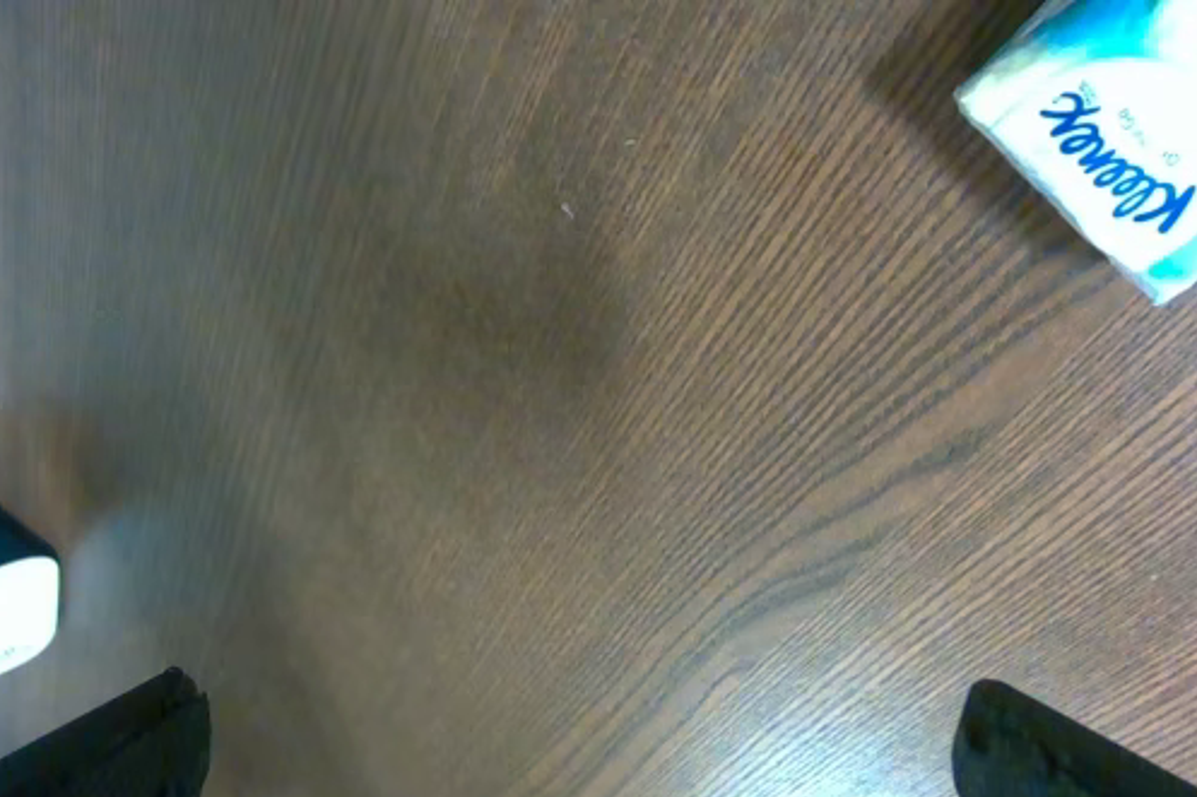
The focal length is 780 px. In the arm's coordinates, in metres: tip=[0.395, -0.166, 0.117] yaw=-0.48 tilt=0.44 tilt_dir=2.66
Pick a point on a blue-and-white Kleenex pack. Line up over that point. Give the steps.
Blue-and-white Kleenex pack: at (1166, 107)
Where the gripper would land: (789, 388)
Error right in the image ≈ 0.057 m
Error up in the image ≈ 0.067 m
Image right, in the arm's axes = (cos(yaw), sin(yaw)) = (cos(-0.48), sin(-0.48)) = (0.887, -0.462)
Image up, in the arm's axes = (-sin(yaw), cos(yaw)) = (0.462, 0.887)
Move = error right × image right + error up × image up = 0.057 × (0.887, -0.462) + 0.067 × (0.462, 0.887) = (0.082, 0.033) m
New position = tip + move = (0.395, -0.166) + (0.082, 0.033) = (0.477, -0.133) m
Distance to move = √(0.082² + 0.033²) = 0.088 m
Lined up before moving (within 0.02 m)? 0.088 ≥ 0.02, so no
